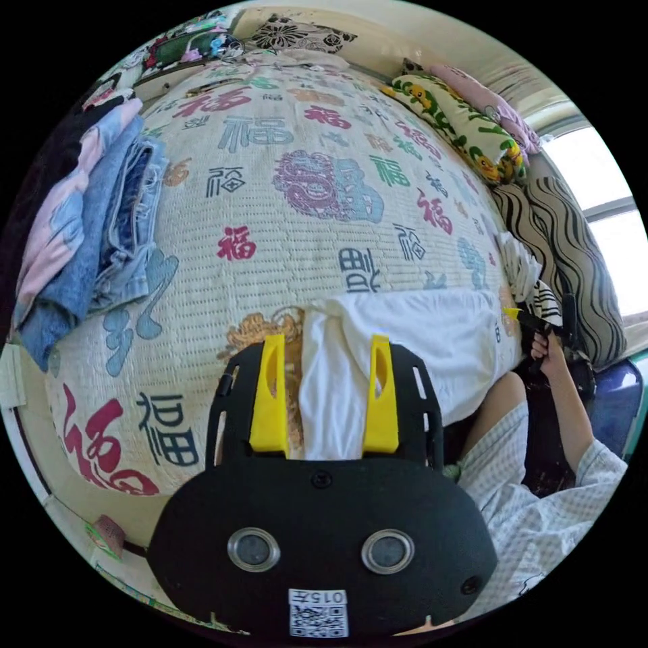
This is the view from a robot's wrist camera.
nearer item, the spot at pixel x=164, y=340 vs the spot at pixel x=366, y=274: The spot at pixel x=164, y=340.
nearer item, the spot at pixel x=379, y=197 vs the spot at pixel x=484, y=253: The spot at pixel x=379, y=197.
nearer item, the spot at pixel x=370, y=223 vs the spot at pixel x=412, y=209: The spot at pixel x=370, y=223.
d(the spot at pixel x=484, y=253, the spot at pixel x=164, y=340): 907 mm.
camera range to the spot at pixel x=442, y=205: 445 mm.
distance from the spot at pixel x=442, y=205 to the spot at pixel x=412, y=209: 177 mm.
